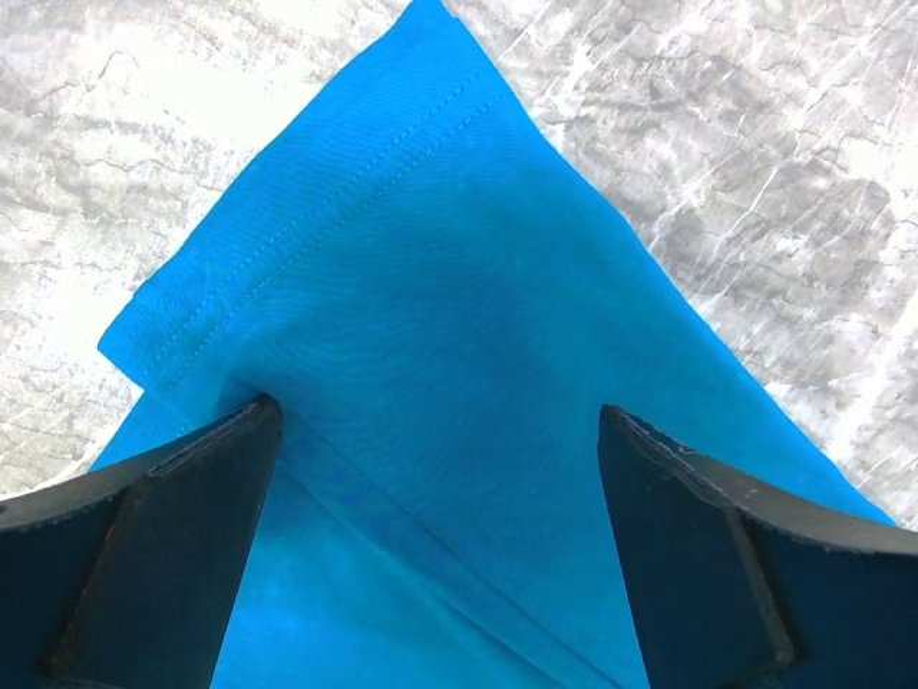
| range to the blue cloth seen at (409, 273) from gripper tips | 3.8 centimetres. |
